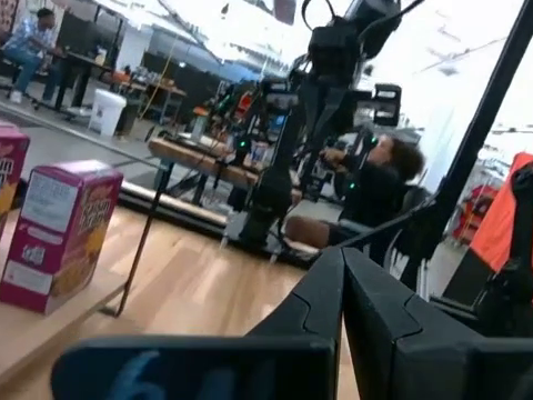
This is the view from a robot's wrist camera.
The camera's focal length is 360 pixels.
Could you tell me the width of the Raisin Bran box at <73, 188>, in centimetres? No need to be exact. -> 8 centimetres
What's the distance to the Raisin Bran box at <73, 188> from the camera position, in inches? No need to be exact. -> 12 inches
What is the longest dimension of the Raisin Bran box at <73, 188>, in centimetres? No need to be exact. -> 13 centimetres
